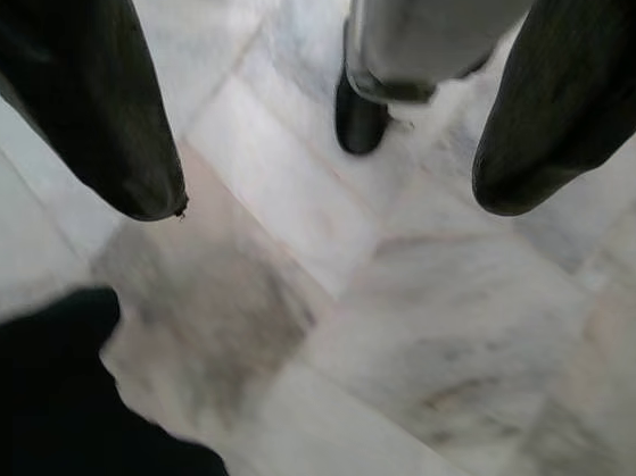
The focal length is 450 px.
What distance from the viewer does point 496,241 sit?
617mm

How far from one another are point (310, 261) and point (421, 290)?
0.157 meters

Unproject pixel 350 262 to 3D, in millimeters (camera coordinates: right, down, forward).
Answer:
(45, 33, 624)

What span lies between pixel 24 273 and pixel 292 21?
1.670 ft

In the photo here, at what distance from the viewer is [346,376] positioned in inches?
25.07

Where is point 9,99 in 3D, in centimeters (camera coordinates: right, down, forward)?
(-4.9, -2.2, 7.0)

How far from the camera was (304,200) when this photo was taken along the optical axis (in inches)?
24.30

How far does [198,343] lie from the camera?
2.072 ft

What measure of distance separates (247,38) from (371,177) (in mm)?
247

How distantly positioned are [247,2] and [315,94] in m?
0.150

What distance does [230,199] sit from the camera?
61.8 cm

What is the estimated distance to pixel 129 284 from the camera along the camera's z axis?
24.63 inches

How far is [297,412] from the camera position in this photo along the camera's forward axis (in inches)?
25.18

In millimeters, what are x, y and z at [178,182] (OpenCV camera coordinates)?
(-30, -12, 96)

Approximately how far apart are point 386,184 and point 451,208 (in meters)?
0.093

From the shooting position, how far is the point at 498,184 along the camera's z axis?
9.2cm

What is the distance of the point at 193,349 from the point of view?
0.632 m

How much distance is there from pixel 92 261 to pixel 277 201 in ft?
0.894
